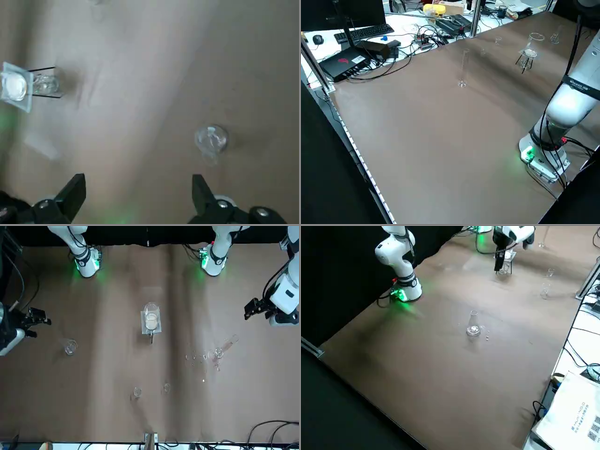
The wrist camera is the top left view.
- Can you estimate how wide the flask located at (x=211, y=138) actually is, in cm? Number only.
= 9.0
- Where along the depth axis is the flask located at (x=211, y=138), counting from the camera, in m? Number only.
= 0.521
